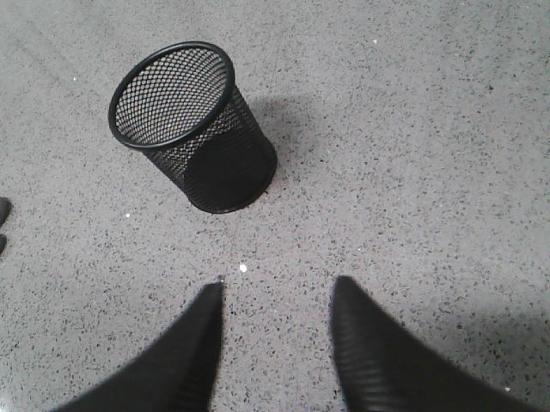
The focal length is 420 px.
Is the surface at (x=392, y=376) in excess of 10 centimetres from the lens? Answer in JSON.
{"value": false}

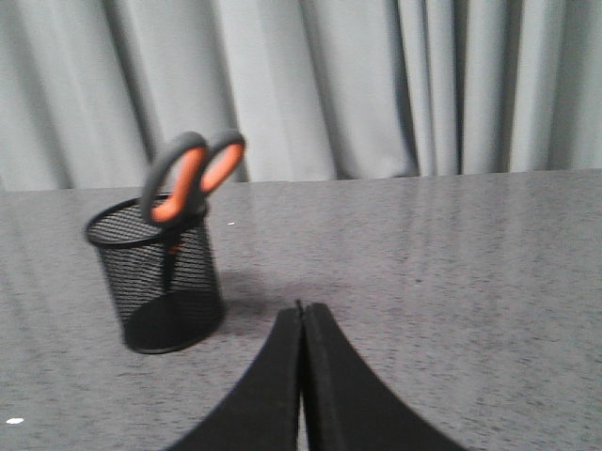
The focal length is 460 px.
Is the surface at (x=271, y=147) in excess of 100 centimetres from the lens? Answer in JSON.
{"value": false}

